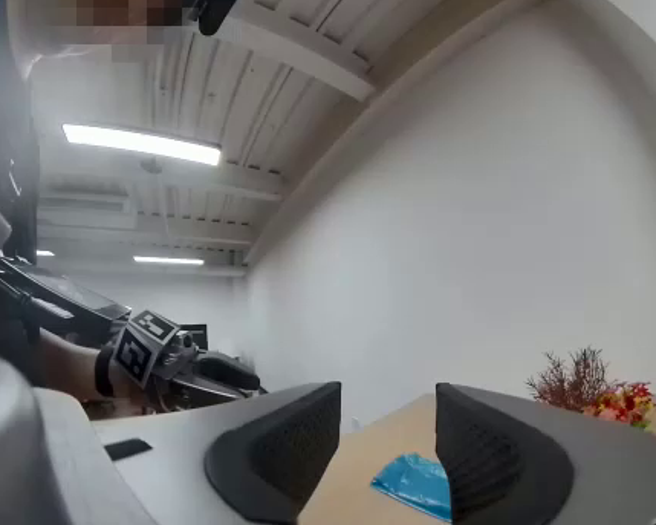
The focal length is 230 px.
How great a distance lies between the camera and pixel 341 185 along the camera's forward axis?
6.177ft

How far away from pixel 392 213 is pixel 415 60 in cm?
102.4

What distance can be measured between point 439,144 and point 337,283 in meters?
1.24

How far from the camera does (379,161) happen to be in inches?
59.25

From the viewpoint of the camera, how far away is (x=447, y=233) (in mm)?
1036

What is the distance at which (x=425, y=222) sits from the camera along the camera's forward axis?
45.36 inches

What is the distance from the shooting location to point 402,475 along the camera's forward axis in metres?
0.45

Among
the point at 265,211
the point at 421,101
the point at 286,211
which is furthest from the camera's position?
the point at 265,211

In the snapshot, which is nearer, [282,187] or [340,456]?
[340,456]

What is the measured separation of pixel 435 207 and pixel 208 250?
4685mm

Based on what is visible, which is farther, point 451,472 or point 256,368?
point 256,368

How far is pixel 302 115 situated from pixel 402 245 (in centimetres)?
161.5

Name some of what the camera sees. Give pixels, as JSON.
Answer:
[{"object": "bag", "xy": [412, 482]}]

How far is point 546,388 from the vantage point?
1.191 feet

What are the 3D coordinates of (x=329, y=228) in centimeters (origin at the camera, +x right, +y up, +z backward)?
(0.9, 28.8, -198.9)

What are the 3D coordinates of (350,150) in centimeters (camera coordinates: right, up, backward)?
(16.0, 93.0, -181.7)

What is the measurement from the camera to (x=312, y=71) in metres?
1.31

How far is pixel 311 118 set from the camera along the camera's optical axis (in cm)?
203.3
